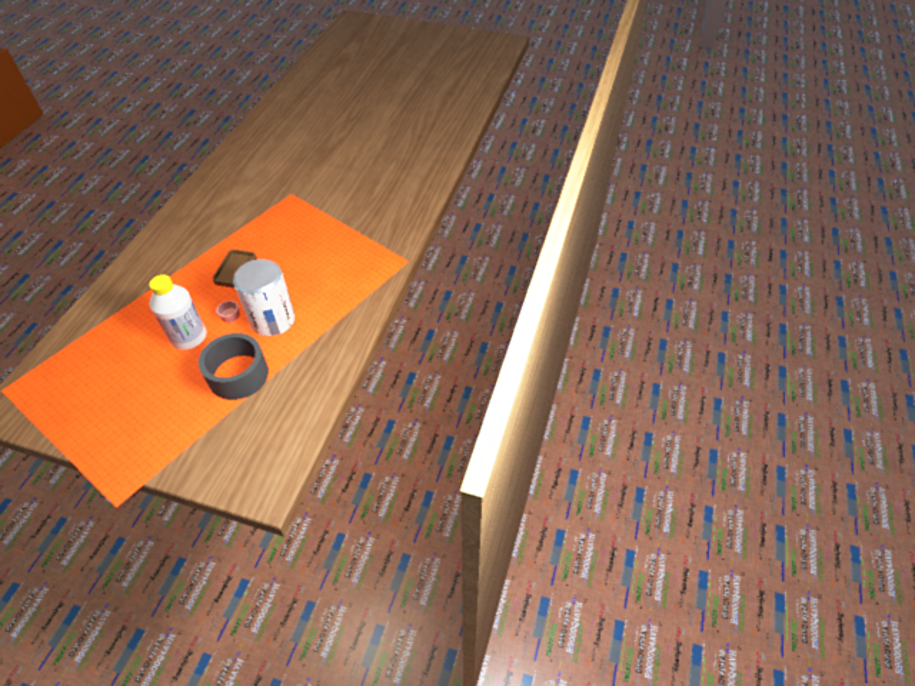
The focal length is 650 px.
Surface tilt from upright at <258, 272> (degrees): 90 deg
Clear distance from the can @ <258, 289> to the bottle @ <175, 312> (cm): 7.2 centimetres
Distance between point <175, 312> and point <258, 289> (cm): 13.2 centimetres
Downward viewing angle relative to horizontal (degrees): 51 deg
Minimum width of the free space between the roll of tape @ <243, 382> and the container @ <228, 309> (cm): 6.6 centimetres
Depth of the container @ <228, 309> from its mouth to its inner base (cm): 1.4 centimetres
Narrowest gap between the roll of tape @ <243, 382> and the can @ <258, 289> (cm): 3.4 centimetres
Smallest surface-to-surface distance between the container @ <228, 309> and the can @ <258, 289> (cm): 2.0 centimetres
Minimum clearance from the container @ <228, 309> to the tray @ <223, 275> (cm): 4.5 centimetres
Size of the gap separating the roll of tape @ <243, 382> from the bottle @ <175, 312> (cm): 5.3 centimetres
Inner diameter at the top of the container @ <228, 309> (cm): 3.1 centimetres
